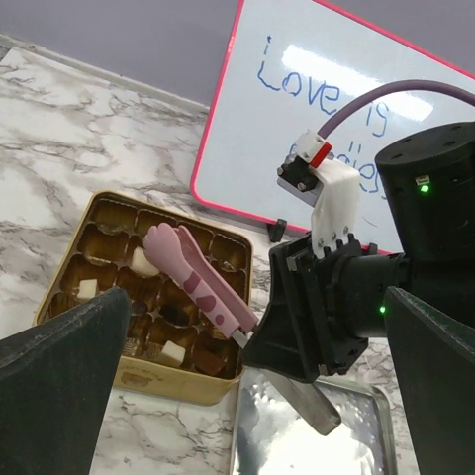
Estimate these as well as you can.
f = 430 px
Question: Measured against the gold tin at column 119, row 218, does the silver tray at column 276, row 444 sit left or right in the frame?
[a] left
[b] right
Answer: b

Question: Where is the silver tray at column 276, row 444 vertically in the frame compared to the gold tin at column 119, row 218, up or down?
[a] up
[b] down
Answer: b

